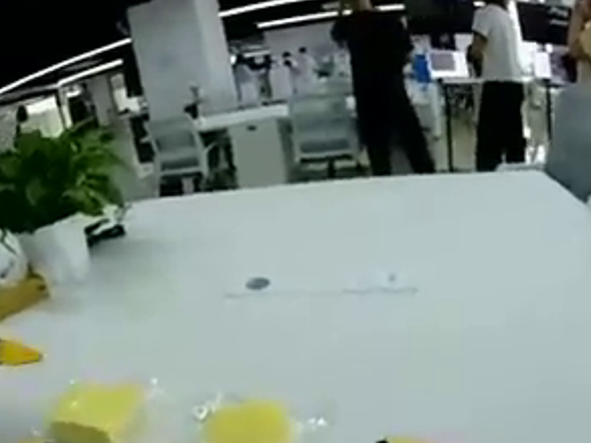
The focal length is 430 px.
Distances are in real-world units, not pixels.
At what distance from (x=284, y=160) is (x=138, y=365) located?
3.012 meters

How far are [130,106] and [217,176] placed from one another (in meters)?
2.615

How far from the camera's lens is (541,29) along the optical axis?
287.9 cm

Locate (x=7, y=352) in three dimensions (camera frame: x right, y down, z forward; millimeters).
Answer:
(-297, 135, 356)

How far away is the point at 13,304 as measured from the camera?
678 millimetres

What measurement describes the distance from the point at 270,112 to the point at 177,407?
10.638ft

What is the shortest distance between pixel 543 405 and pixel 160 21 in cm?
603.5

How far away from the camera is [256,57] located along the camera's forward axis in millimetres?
5902

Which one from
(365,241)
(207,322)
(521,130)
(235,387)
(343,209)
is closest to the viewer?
(235,387)

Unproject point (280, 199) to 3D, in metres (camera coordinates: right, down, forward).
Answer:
(-0.039, -0.059, 1.129)

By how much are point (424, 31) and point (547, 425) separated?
3.307 m

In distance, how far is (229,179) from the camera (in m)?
3.759

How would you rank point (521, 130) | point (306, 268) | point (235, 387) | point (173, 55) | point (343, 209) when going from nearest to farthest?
point (235, 387) → point (306, 268) → point (343, 209) → point (521, 130) → point (173, 55)

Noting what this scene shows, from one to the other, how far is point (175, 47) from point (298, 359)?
5.679m

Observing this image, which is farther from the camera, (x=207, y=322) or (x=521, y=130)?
(x=521, y=130)

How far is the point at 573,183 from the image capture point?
1.664 metres

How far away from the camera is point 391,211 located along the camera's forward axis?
934 mm

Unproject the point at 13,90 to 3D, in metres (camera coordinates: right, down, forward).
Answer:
(-3.775, -1.940, 4.761)

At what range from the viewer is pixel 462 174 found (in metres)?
1.131

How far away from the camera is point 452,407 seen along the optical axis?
382 mm

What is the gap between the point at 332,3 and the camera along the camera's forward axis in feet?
18.976

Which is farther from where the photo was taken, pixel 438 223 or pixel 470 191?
pixel 470 191

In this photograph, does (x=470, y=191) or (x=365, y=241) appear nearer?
(x=365, y=241)
